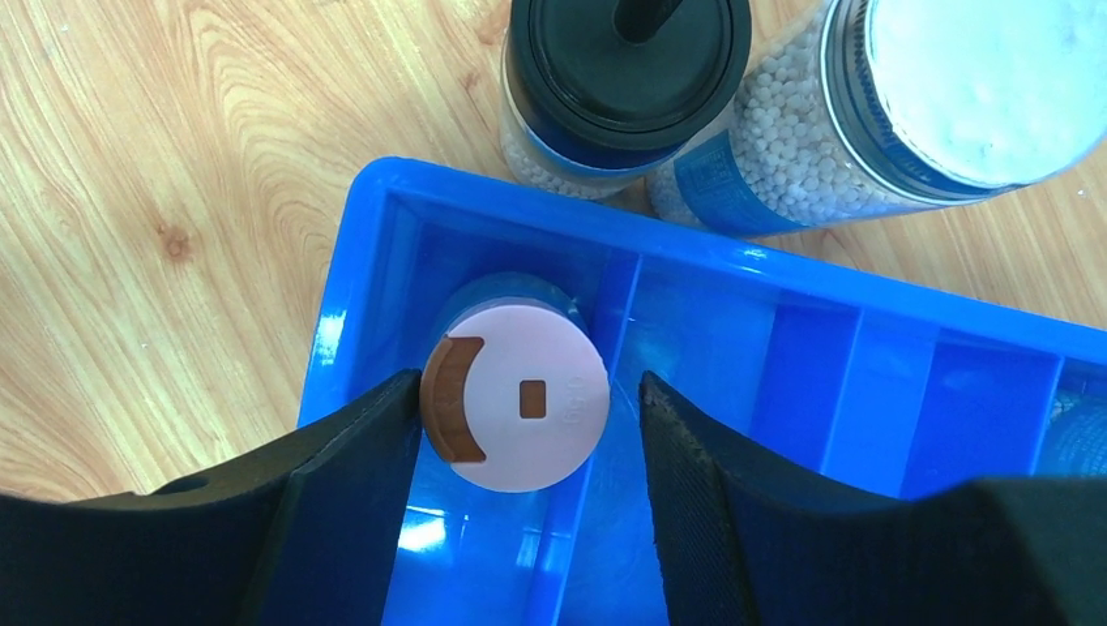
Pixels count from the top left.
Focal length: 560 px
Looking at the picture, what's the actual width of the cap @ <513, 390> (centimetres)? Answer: The true width of the cap @ <513, 390> is 4.5 centimetres.
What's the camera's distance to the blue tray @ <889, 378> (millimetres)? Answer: The z-distance from the camera to the blue tray @ <889, 378> is 263 millimetres.
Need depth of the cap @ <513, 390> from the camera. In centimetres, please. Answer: The cap @ <513, 390> is at a depth of 13.6 centimetres.
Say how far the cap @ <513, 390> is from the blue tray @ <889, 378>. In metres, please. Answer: The Euclidean distance from the cap @ <513, 390> to the blue tray @ <889, 378> measures 0.212 metres.
